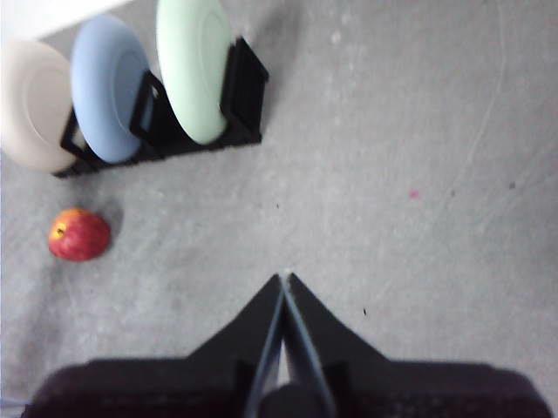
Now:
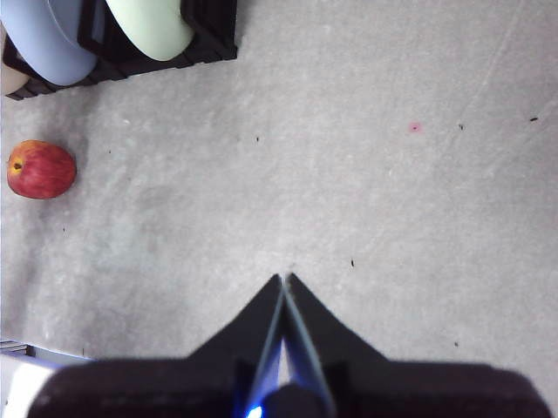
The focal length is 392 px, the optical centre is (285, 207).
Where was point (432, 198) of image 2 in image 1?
[433, 252]
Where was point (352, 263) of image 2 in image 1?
[365, 312]
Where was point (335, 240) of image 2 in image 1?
[348, 292]
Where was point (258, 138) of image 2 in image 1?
[278, 206]
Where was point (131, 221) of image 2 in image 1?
[157, 281]
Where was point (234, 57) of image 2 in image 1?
[259, 142]
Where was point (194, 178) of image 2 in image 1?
[220, 241]
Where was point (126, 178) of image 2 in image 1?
[157, 242]
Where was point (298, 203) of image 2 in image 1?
[314, 259]
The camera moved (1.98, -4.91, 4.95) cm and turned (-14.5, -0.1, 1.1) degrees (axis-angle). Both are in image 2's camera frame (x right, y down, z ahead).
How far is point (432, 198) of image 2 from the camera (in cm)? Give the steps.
In image 1: (433, 252)
Lens distortion: small
With the camera's turn undone = (433, 252) rotated by (14.5, 0.1, -1.1) degrees = (434, 149)
Parallax in y = 149 - 198 = -49 px
Pixels from centre = 149 - 207 = -58 px
Depth = (focal length * move down - pixels from centre * move ahead) / parallax = (392 * (-4.91) - (-58) * 4.95) / (-49) = (-1924.72 - (-287.1)) / (-49) = -1637.62 / (-49) = 33.4 cm
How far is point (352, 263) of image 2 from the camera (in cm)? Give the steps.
In image 1: (365, 312)
Lens distortion: small
With the camera's turn undone = (365, 312) rotated by (14.5, 0.1, -1.1) degrees = (364, 209)
Parallax in y = 209 - 263 = -54 px
Pixels from centre = 209 - 207 = 2 px
Depth = (focal length * move down - pixels from centre * move ahead) / parallax = (392 * (-4.91) - 2 * 4.95) / (-54) = (-1924.72 - 9.9) / (-54) = -1934.62 / (-54) = 35.8 cm
